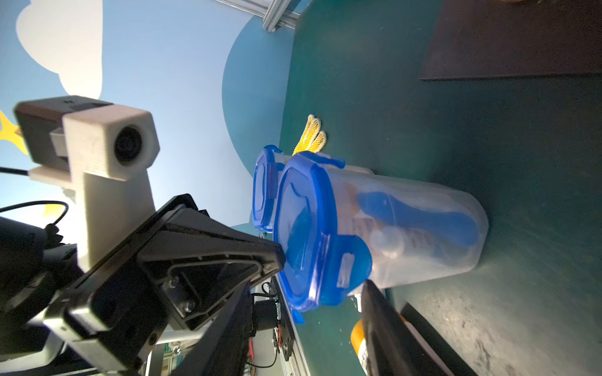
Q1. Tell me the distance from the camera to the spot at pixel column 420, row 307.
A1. 8.0 inches

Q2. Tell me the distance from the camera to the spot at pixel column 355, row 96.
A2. 13.0 inches

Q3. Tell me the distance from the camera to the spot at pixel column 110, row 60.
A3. 22.2 inches

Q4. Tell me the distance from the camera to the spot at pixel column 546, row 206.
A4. 5.2 inches

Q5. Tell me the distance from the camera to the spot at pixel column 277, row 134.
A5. 29.5 inches

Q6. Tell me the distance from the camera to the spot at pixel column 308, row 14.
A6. 22.6 inches

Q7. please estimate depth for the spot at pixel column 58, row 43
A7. 20.7 inches

